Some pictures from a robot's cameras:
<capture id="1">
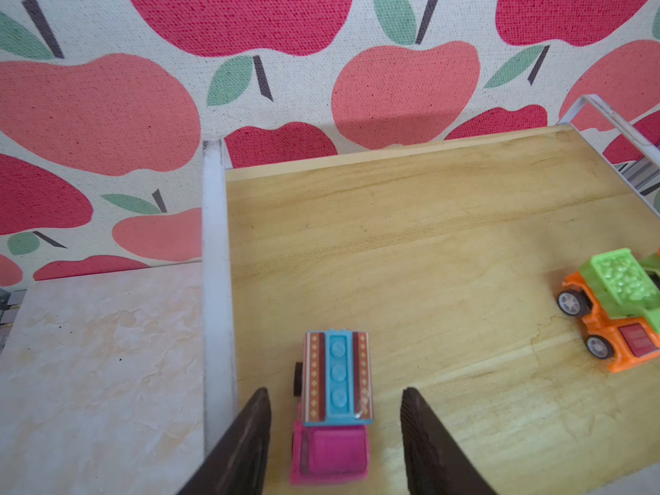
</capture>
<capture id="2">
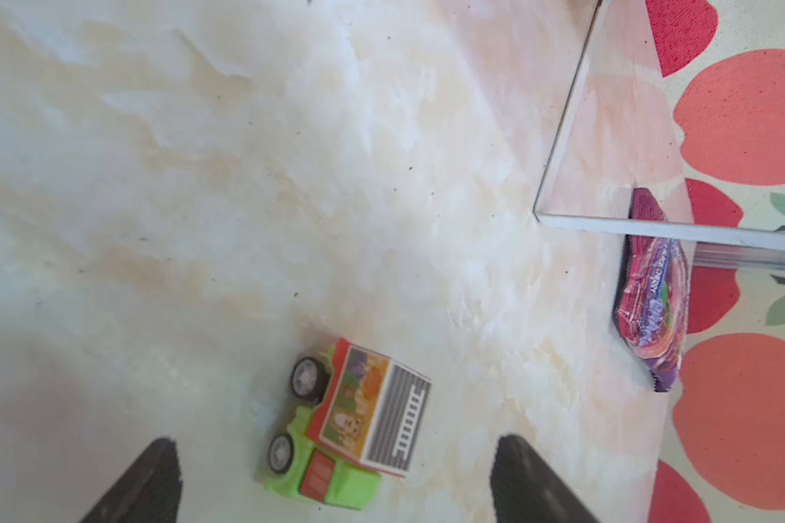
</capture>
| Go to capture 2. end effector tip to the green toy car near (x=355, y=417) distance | 0.049 meters. |
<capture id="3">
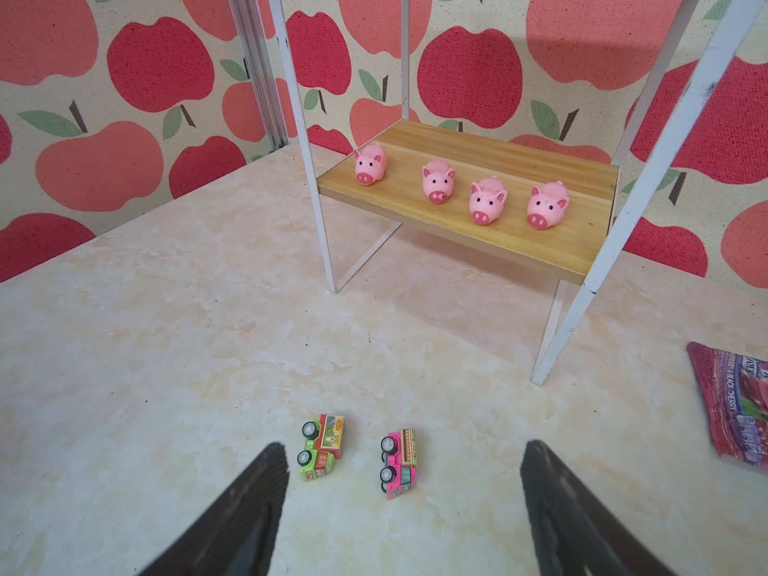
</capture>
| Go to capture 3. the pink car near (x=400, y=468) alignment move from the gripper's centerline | Left 0.001 meters, down 0.182 meters. |
